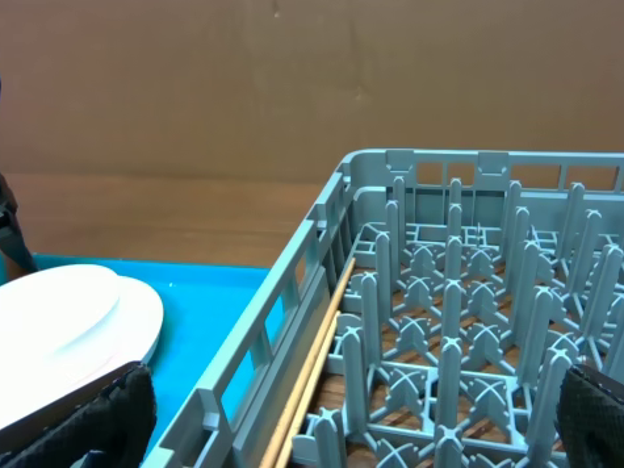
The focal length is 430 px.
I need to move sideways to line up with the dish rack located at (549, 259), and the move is 7.6 in right.
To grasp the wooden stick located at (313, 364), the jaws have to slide left.
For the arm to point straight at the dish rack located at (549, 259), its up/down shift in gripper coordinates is 5.2 in down.
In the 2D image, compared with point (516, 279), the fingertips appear lower.
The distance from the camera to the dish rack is 16.7 in.
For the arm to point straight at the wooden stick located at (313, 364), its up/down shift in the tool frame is 5.6 in down.
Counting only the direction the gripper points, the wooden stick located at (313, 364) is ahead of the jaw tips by 6.4 in.
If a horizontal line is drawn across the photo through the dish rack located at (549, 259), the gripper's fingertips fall below it.
